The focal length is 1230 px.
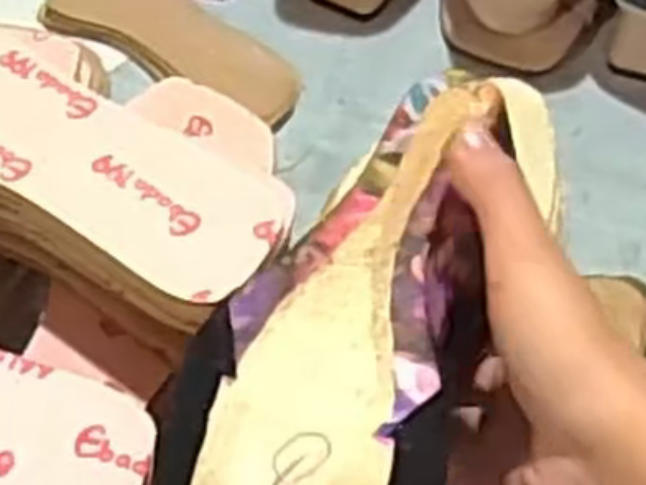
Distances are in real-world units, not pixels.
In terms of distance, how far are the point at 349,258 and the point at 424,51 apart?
36.5 cm

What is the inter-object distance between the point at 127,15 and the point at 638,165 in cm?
30.5

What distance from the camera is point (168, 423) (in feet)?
1.158

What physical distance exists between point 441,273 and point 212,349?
0.082 meters

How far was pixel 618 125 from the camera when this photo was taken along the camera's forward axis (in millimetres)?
708

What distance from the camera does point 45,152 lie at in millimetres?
455

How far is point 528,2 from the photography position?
0.723 meters

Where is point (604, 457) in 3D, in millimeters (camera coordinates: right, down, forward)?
(74, 57, 346)

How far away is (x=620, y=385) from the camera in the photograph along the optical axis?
346 mm

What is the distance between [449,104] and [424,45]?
313 millimetres

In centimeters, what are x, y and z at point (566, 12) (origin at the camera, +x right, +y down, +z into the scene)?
(14.0, -13.4, 72.8)

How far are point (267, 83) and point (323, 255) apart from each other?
0.343 m

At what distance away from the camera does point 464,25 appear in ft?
2.365

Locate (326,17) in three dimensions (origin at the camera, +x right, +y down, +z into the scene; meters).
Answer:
(0.001, -0.137, 0.747)

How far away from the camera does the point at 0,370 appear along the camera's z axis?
1.339 ft

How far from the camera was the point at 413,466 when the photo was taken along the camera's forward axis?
34.2 cm

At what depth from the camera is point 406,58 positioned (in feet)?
2.379
